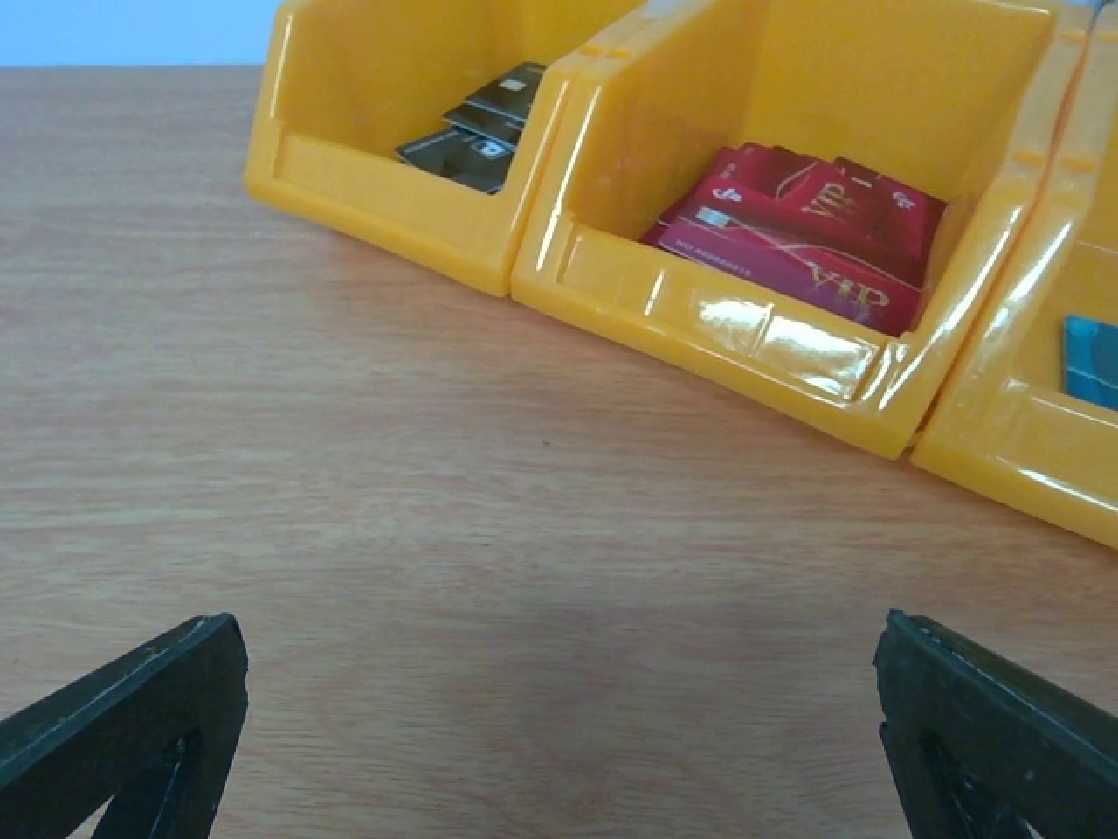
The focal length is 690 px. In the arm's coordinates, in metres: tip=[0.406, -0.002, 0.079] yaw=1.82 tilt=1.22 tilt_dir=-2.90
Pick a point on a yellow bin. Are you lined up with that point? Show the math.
Yellow bin: pixel (940, 95)
Where the gripper would land if lowered vertically: (559, 795)
Gap right in the image ≈ 0.145 m
Gap up in the image ≈ 0.223 m
Image right, in the arm's axes = (cos(yaw), sin(yaw)) = (cos(1.82), sin(1.82)) = (-0.247, 0.969)
Image up, in the arm's axes = (-sin(yaw), cos(yaw)) = (-0.969, -0.247)
Move = gap right · image right + gap up · image up = 0.145 · (-0.247, 0.969) + 0.223 · (-0.969, -0.247) = (-0.252, 0.085) m
Goal = tip + move = (0.406, -0.002) + (-0.252, 0.085) = (0.154, 0.083) m
Distance to move = √((-0.252)² + 0.085²) = 0.266 m
Lined up (within 0.02 m)? 0.266 ≥ 0.02, so no
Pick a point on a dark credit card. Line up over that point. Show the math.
Dark credit card: pixel (510, 95)
Where the gripper would land if lowered vertically: (559, 795)
Gap right in the image ≈ -0.023 m
Gap up in the image ≈ 0.292 m
Image right, in the arm's axes = (cos(yaw), sin(yaw)) = (cos(1.82), sin(1.82)) = (-0.247, 0.969)
Image up, in the arm's axes = (-sin(yaw), cos(yaw)) = (-0.969, -0.247)
Move = gap right · image right + gap up · image up = -0.023 · (-0.247, 0.969) + 0.292 · (-0.969, -0.247) = (-0.277, -0.094) m
Goal = tip + move = (0.406, -0.002) + (-0.277, -0.094) = (0.129, -0.096) m
Distance to move = √((-0.277)² + (-0.094)²) = 0.293 m
Already lined up (within 0.02 m)? 0.293 ≥ 0.02, so no
